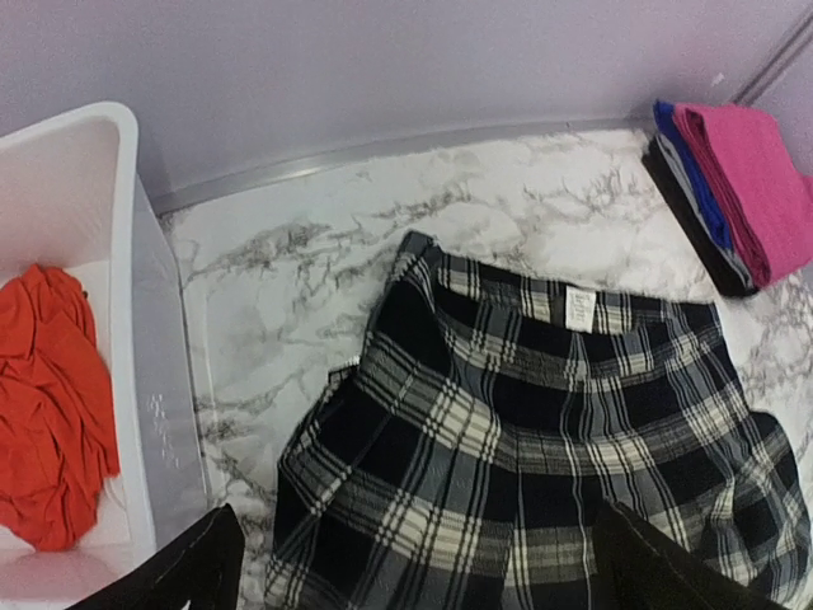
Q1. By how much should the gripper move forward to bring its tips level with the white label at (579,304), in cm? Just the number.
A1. 29.2

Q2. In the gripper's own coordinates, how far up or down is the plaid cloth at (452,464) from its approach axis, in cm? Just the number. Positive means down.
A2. 11.9

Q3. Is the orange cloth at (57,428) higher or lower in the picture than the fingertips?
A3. higher

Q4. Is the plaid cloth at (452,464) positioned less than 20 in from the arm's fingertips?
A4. yes

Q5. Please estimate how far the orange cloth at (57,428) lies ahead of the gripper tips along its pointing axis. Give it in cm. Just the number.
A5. 11.2

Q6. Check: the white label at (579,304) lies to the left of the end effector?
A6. no

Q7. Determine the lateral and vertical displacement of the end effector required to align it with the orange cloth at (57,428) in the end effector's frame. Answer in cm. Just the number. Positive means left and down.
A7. [26.3, 8.6]

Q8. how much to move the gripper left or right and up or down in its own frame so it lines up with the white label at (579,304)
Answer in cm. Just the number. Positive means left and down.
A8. [-15.4, 6.5]

